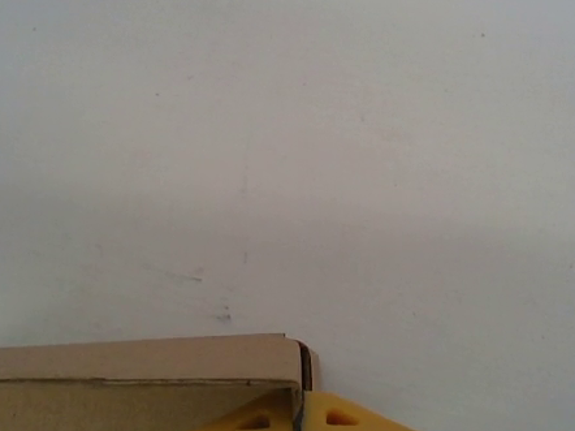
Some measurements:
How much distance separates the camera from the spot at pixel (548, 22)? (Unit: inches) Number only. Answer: 10.2
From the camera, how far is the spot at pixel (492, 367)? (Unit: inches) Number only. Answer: 7.9
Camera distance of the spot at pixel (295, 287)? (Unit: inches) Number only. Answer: 8.6
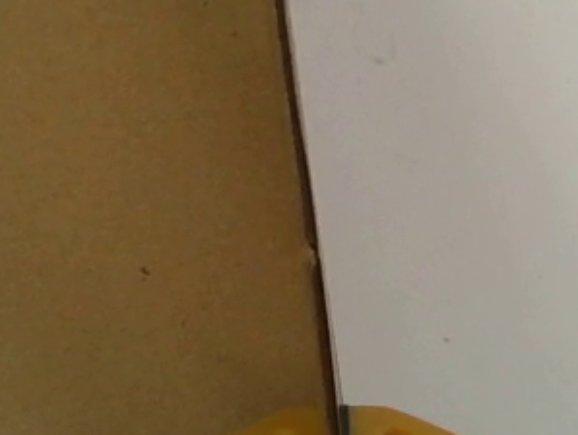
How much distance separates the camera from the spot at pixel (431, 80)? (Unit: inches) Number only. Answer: 12.8
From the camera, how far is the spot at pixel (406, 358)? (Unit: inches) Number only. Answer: 11.3
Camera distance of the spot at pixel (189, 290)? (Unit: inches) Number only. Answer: 4.2
